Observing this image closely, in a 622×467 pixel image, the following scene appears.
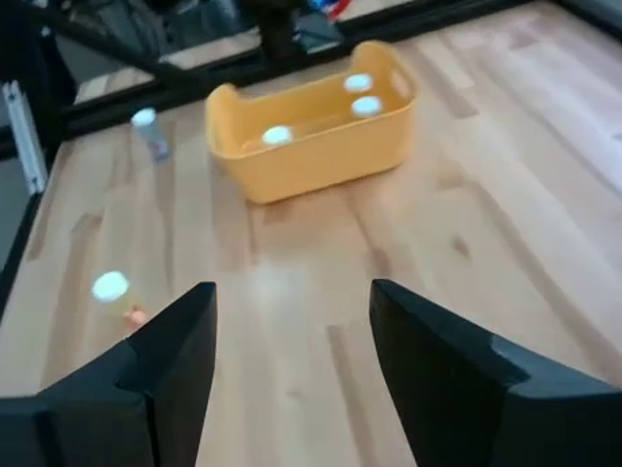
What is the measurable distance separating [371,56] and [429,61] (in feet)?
0.437

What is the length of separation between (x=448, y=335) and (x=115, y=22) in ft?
5.651

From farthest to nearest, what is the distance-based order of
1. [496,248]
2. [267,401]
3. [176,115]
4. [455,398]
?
[176,115], [496,248], [267,401], [455,398]

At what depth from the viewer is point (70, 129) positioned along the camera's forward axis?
61.5 centimetres

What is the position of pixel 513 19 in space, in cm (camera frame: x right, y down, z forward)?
(26.4, -28.2, 60.8)

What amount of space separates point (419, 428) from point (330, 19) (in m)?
0.655

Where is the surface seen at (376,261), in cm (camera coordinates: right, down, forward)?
(5.5, 2.4, 38.7)

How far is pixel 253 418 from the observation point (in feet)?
1.025

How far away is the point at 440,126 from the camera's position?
49.1 cm

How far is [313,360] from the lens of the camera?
13.20 inches

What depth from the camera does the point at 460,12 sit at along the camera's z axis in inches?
24.62

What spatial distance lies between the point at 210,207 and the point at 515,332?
1.001 feet

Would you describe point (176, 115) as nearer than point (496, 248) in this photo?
No

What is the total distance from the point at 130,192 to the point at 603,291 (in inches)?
18.41

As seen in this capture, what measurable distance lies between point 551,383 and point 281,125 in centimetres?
48.2

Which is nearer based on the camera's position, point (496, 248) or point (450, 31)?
point (496, 248)

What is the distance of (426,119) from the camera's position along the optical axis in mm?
504

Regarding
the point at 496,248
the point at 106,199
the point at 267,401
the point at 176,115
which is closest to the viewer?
the point at 267,401

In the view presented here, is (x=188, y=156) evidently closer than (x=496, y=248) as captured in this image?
No

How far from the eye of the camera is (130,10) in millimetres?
1452

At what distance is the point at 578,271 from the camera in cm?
35.3

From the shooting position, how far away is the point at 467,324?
8.4 centimetres

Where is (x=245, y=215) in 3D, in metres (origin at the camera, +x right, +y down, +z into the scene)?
(-0.068, -0.018, 0.451)
